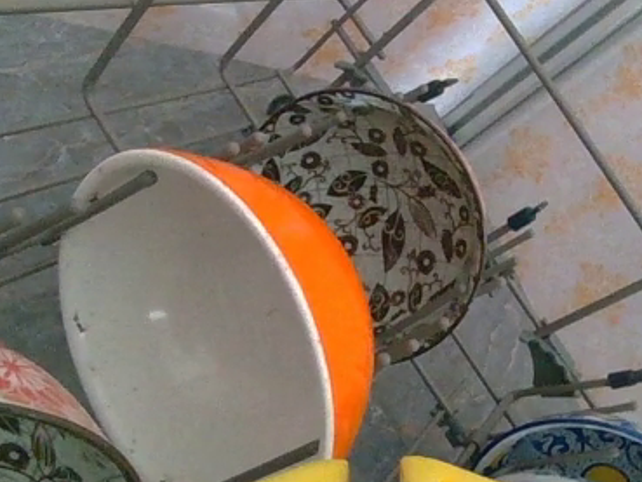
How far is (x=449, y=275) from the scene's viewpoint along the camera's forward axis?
28.3 centimetres

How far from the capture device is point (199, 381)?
0.24 meters

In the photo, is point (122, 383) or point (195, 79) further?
point (195, 79)

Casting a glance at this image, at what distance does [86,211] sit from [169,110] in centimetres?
18.8

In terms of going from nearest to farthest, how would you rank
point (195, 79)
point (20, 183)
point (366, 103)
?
point (366, 103)
point (20, 183)
point (195, 79)

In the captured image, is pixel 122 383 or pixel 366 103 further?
pixel 366 103

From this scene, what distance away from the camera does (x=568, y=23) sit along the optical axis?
55.4cm

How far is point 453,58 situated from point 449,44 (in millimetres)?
23

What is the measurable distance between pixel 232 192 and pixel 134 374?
0.331 ft

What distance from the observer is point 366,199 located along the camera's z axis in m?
0.32

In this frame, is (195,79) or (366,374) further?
(195,79)

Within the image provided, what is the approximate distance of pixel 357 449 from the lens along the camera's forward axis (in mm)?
356

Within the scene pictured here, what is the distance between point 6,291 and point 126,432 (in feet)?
0.28

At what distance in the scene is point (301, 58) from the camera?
1.585 feet

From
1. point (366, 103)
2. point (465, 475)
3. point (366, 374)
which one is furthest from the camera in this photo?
point (366, 103)

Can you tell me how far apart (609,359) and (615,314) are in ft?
0.13

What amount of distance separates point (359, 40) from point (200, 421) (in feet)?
1.10

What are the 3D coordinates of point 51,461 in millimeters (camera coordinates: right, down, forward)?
(-66, 54, 171)

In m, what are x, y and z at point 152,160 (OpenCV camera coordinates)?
(-0.047, -0.023, 0.195)

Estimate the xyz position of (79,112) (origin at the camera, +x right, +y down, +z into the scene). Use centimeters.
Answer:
(-12.1, -6.5, 35.1)

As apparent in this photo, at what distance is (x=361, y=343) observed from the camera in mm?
188

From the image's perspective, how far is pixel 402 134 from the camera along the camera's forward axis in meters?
0.28

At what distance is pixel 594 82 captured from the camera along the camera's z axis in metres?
0.57
